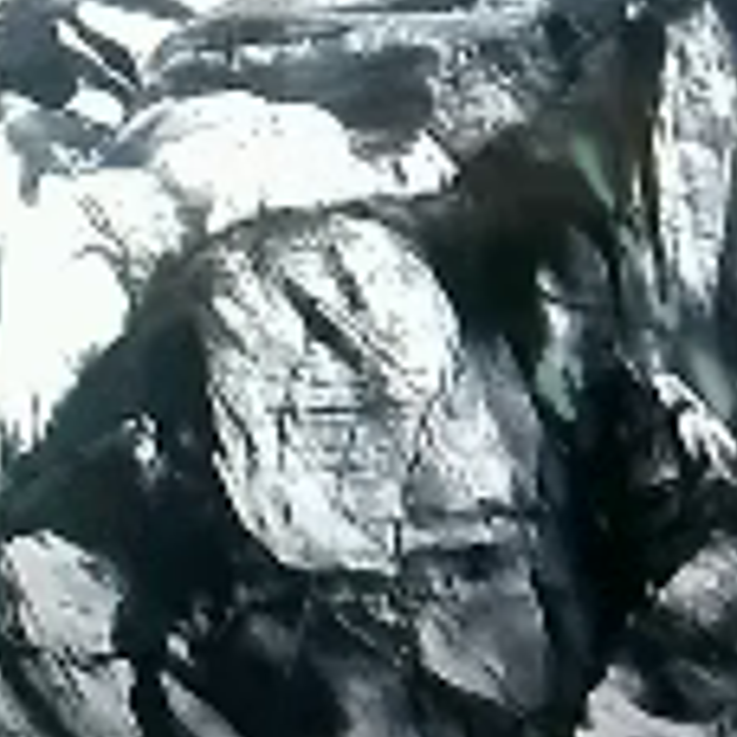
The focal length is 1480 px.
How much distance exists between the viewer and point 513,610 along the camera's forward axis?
0.345 metres

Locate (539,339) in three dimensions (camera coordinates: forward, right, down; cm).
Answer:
(33.0, 3.6, -0.6)

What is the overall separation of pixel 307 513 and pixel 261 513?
0.034ft

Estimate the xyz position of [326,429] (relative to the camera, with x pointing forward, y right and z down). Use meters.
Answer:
(0.333, -0.009, 0.014)

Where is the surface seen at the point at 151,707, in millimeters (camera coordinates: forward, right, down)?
(348, -51, 81)

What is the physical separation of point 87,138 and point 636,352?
0.126m

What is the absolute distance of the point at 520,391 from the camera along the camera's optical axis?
13.11 inches

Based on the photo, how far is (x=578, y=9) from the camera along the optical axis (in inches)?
12.37

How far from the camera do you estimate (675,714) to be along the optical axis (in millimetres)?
353

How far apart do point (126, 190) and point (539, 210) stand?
8.7 cm

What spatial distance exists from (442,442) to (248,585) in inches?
2.18

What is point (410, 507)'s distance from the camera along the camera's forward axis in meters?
0.339

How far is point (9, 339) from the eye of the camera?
0.325 meters

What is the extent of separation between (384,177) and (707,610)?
12.4cm

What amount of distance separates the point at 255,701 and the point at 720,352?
131mm

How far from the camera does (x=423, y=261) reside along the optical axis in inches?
12.79

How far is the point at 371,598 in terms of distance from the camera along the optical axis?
34.4 centimetres

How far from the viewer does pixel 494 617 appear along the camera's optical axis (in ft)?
1.134
